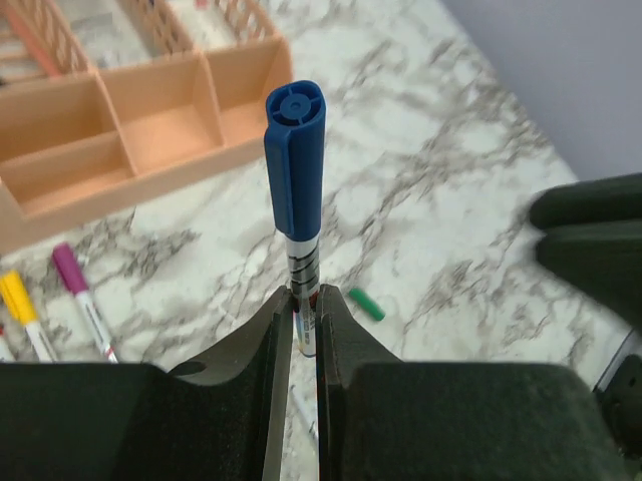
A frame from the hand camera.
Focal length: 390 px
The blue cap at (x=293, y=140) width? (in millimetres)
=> 12
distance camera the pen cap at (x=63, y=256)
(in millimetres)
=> 292
